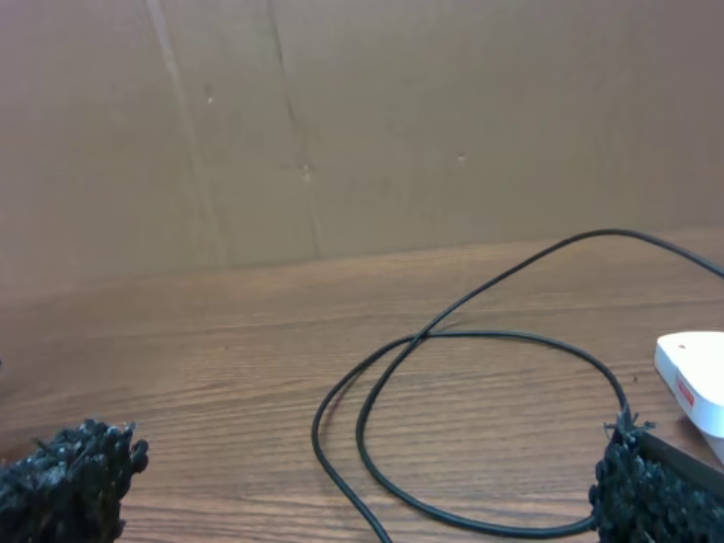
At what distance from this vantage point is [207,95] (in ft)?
1.975

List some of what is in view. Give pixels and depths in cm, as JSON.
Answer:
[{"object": "brown cardboard wall", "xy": [343, 122], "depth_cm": 59.2}]

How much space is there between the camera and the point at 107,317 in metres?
0.612

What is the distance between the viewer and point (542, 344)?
0.416m

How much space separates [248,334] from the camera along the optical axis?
51.7 cm

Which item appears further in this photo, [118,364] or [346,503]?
[118,364]

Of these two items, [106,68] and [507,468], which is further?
[106,68]

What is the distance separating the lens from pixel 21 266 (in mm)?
745

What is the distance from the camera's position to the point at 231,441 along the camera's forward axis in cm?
37.4

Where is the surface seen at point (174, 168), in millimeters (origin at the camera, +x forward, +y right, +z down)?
(646, -246, -136)

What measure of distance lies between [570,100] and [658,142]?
113 millimetres

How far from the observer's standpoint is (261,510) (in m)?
0.313

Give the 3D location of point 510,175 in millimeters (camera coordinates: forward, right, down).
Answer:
(588, 180, -116)

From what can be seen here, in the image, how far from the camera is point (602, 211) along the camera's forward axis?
590 millimetres

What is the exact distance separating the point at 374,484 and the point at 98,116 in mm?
578

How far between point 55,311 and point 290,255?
321 mm

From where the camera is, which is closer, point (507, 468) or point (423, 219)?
point (507, 468)

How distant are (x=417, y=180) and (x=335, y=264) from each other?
150 millimetres
